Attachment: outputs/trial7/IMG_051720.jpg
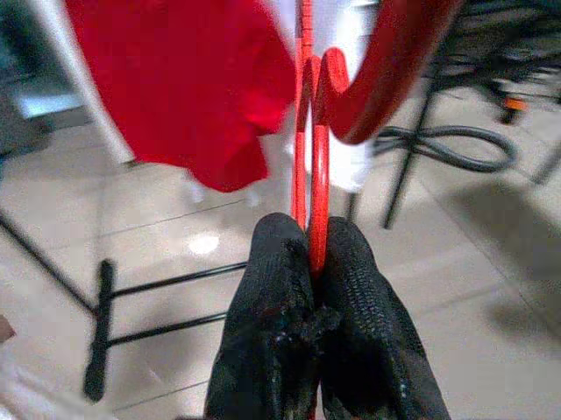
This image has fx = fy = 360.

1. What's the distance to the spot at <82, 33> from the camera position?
49.3 centimeters
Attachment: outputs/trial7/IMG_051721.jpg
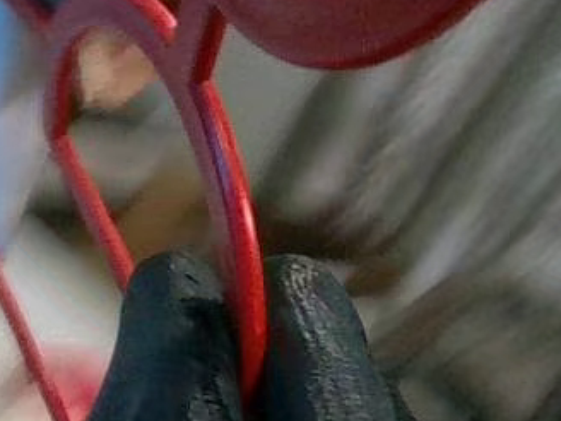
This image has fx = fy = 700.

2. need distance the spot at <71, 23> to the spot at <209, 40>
3.9 centimeters
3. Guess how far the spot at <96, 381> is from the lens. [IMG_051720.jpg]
78.6 centimeters
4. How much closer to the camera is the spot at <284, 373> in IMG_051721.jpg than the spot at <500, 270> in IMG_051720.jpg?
85.8 centimeters
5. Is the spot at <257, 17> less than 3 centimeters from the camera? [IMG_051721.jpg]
no
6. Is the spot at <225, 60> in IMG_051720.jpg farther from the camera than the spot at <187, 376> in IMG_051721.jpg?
yes
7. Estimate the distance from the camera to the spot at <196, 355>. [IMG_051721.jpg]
6.6 centimeters
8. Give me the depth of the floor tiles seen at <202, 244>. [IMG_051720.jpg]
103.9 centimeters
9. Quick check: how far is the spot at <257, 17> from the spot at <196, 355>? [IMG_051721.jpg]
3.3 centimeters
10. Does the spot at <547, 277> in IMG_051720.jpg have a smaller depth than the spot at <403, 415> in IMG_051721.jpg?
no
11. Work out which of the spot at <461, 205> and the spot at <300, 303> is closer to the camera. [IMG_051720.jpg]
the spot at <300, 303>
